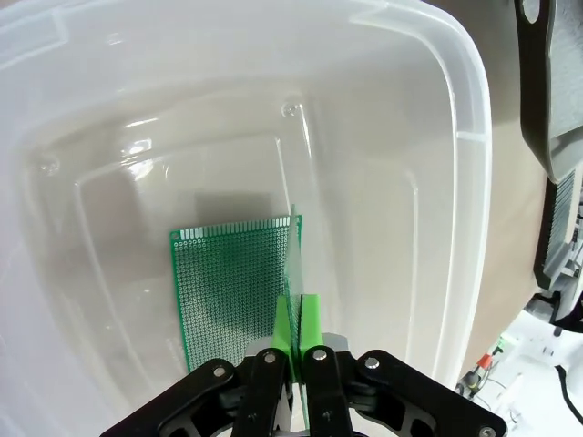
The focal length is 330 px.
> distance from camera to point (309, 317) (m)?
0.127 m
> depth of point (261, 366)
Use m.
0.099 m
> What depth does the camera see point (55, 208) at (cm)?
12.9 cm
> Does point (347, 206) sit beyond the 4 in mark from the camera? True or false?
true
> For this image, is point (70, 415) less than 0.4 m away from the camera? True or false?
true
